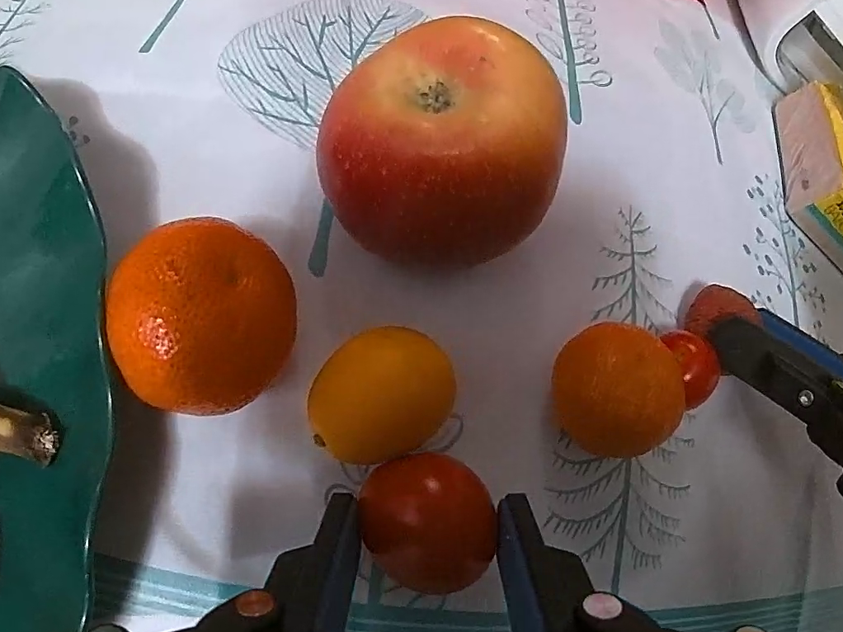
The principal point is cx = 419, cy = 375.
**Question:** Using a camera-centered coordinate system with x right, y down, z forward, where is the small yellow-orange citrus, in millimeters?
**Answer:** (-9, 3, 112)

**Question:** I need the 3D location of the big red apple in the camera's coordinate frame (x right, y down, z forward). What is it in millimeters?
**Answer:** (5, -52, 101)

**Question:** Provide the 3D position vector of the larger mandarin in the camera's frame, axes x right, y down, z forward, in millimeters.
**Answer:** (-43, -13, 94)

